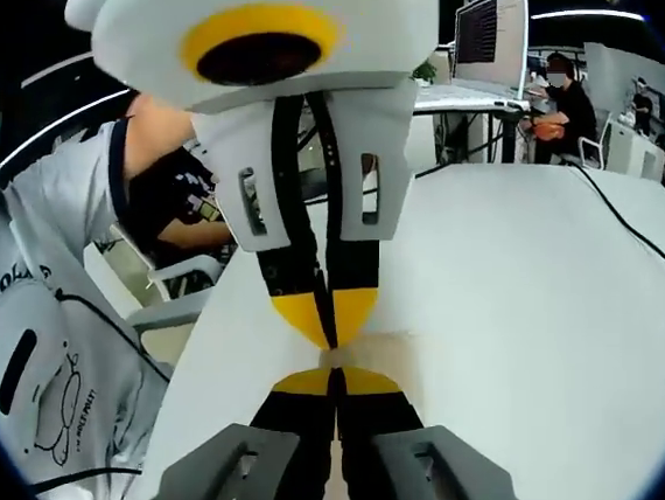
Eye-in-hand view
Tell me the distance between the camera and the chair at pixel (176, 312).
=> 35.3 centimeters.
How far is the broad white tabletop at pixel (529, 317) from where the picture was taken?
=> 13.7 centimeters.
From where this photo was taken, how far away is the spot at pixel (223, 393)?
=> 15.0 centimeters.
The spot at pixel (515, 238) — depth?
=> 20.4 centimeters.
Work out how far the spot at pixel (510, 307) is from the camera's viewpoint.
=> 15.0 centimeters.
